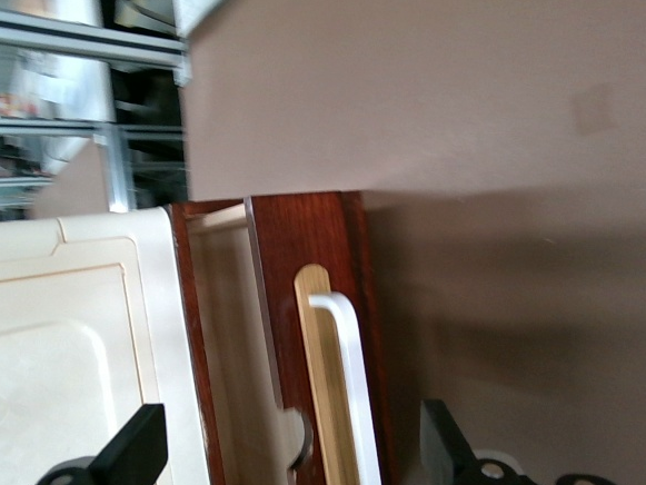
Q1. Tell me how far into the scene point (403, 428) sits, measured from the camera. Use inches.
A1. Maybe 18.1 inches.

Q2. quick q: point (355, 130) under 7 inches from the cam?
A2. nope

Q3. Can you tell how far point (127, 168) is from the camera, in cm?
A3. I'd say 122.9 centimetres.

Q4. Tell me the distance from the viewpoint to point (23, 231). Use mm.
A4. Roughly 281 millimetres from the viewpoint.

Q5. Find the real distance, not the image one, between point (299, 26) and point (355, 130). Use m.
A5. Close to 0.150 metres.

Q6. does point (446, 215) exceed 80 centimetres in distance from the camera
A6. nope

